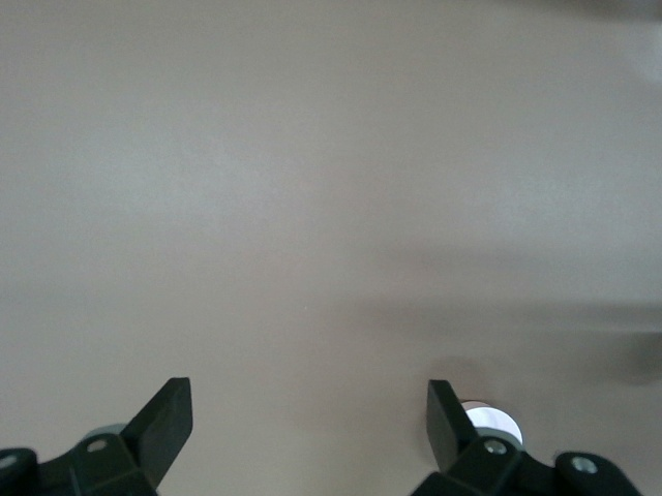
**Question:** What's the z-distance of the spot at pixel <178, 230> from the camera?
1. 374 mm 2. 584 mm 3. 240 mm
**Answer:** 2. 584 mm

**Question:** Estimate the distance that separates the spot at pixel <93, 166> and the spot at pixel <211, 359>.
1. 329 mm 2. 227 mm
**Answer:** 1. 329 mm

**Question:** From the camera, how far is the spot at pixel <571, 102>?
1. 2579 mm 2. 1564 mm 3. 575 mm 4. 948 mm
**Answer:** 3. 575 mm

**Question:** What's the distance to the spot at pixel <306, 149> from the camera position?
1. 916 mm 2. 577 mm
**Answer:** 2. 577 mm

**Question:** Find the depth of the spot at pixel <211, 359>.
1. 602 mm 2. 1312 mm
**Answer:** 1. 602 mm

